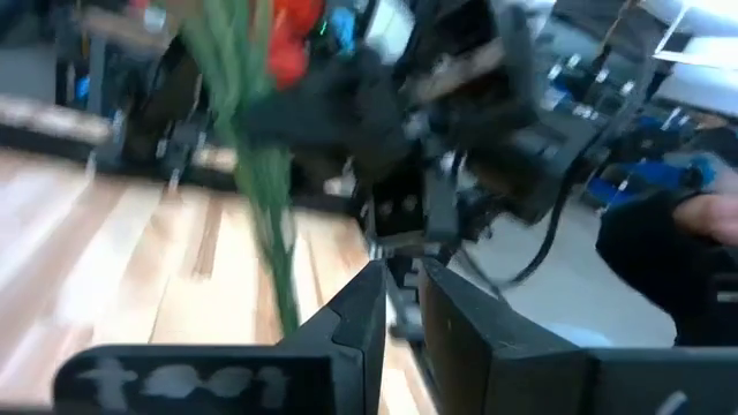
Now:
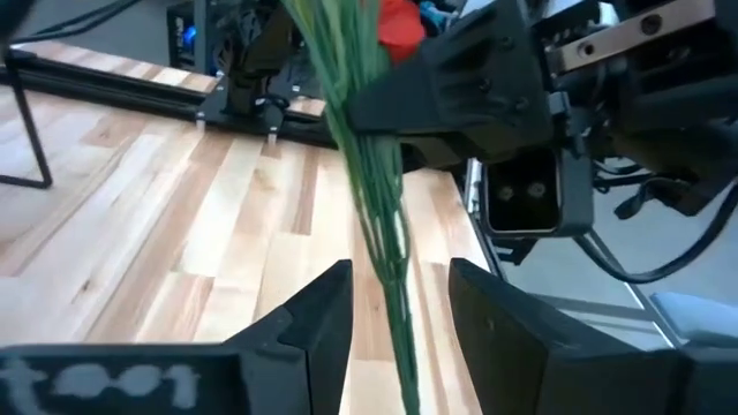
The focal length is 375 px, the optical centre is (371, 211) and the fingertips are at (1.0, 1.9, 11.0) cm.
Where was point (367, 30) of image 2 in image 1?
[256, 59]
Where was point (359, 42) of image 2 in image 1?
[246, 62]
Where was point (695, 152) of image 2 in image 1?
[525, 174]
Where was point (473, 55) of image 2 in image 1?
[347, 88]
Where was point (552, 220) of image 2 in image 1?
[422, 224]
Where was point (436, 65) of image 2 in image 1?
[315, 94]
